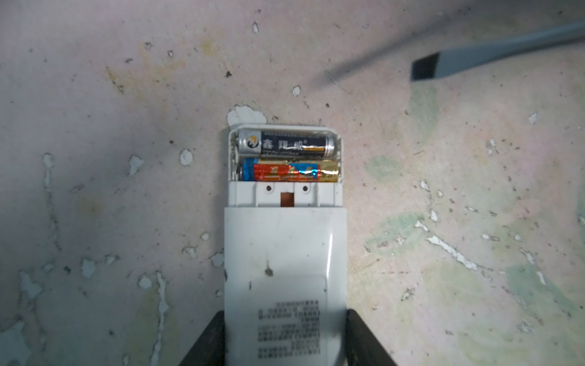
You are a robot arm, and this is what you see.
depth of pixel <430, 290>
4.3 in
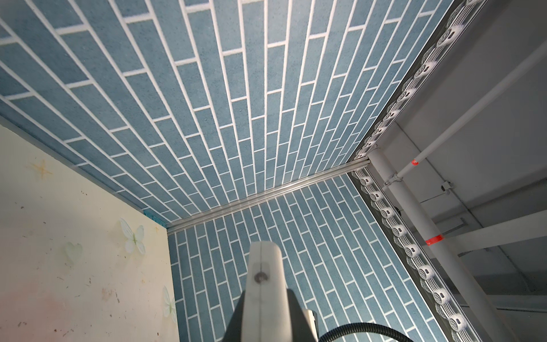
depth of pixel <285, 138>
22.9 in
